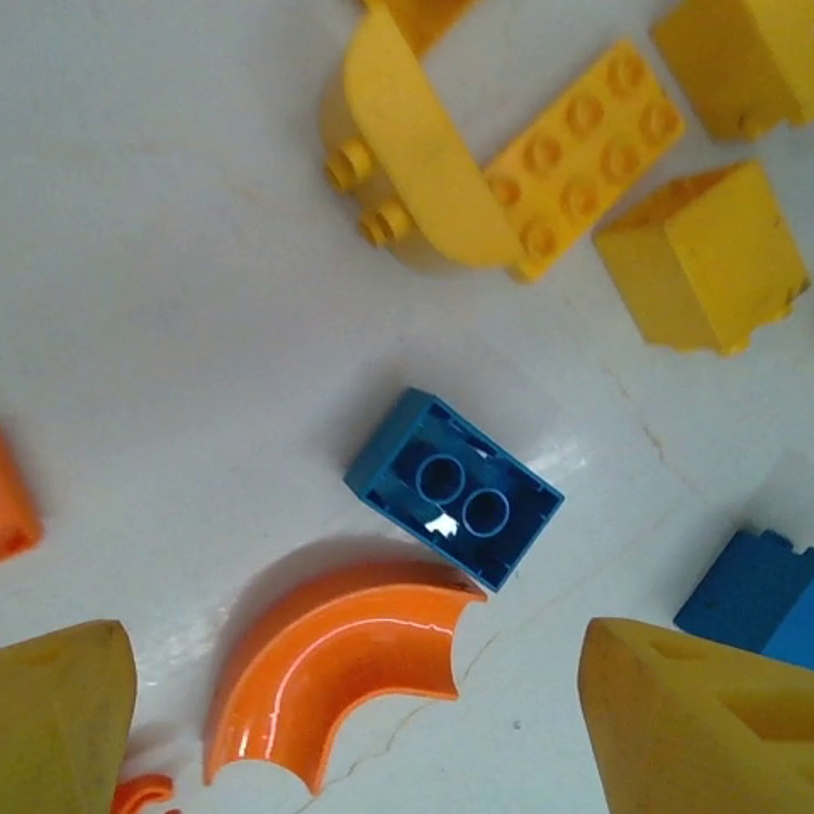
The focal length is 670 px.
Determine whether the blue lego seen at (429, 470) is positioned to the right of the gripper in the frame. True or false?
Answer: true
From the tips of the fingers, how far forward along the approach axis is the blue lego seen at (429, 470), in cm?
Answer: 8.0 centimetres
